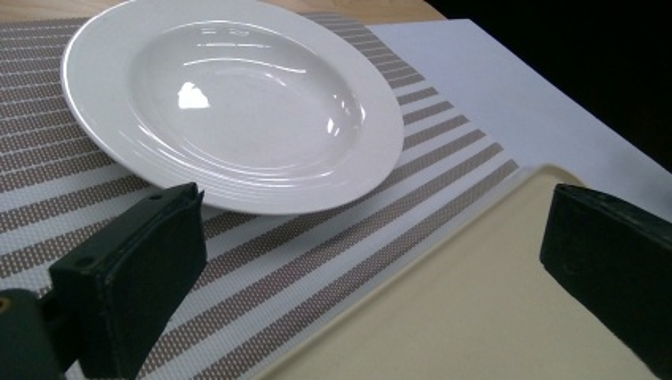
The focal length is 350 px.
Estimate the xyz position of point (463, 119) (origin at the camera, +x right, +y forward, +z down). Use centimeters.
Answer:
(13.3, 35.8, -7.4)

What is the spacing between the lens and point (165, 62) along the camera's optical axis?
235 mm

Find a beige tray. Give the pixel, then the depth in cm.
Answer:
[474, 309], 21.3 cm

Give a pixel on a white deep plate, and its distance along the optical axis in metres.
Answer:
(230,95), 0.254 metres

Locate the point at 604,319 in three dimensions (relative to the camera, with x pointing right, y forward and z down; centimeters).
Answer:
(6.0, 7.6, 2.9)

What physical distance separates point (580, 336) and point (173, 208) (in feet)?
0.88

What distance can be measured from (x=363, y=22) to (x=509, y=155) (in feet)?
0.86

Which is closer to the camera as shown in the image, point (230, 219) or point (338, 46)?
point (230, 219)

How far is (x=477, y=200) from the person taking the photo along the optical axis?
283 mm

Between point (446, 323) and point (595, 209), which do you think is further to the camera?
point (446, 323)

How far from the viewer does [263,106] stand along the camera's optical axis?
0.26 meters

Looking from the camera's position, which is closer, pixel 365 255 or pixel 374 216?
pixel 365 255

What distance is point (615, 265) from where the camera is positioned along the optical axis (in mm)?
72

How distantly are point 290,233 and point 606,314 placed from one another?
158 millimetres

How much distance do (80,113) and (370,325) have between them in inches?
7.15

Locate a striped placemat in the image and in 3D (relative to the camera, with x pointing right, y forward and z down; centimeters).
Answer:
(355,238), at (1.3, 22.1, 3.1)

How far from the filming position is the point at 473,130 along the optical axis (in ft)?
1.15

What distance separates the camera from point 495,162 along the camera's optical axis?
327mm

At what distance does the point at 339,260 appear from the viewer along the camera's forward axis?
207 mm

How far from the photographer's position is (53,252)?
159mm
